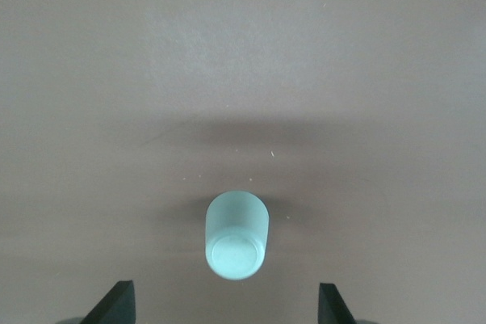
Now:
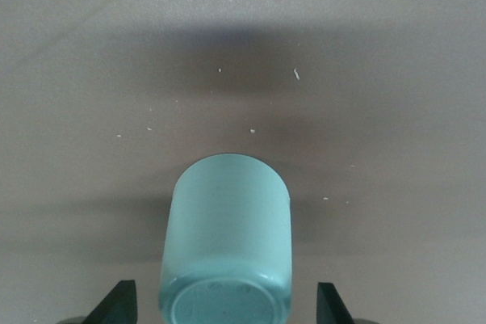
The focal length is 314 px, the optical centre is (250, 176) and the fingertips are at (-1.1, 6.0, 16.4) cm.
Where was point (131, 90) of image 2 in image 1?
[194, 157]
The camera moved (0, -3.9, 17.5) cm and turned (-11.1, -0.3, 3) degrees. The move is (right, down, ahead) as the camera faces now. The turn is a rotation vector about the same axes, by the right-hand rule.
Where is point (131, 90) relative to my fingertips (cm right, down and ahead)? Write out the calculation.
In image 1: (194, 157)
Lens distortion: small
Corrected for the turn = (194, 157) rotated by (11.1, 0.3, -3) degrees = (191, 98)
Parallax in x = 191 - 131 = 60 px
Pixels from centre = 191 - 250 = -59 px
Depth = (focal length × move right - pixels from centre × move ahead) / parallax = (314 × 0 - (-59) × 17.5) / 60 = (0 - (-1032.5)) / 60 = 1032.5 / 60 = 17.2 cm
Right of the camera = (x - centre x) × depth / focal length = (131 - 250) × 17.2 / 314 = -6.5 cm
Down from the camera = (y - centre y) × depth / focal length = (90 - 176) × 17.2 / 314 = -4.7 cm
Offset = (right, down, depth) - fingertips = (-6.5, -4.7, 17.2) - (-1.1, 6.0, 16.4) = (-5.4, -10.7, 0.8) cm
Between the fingers? no
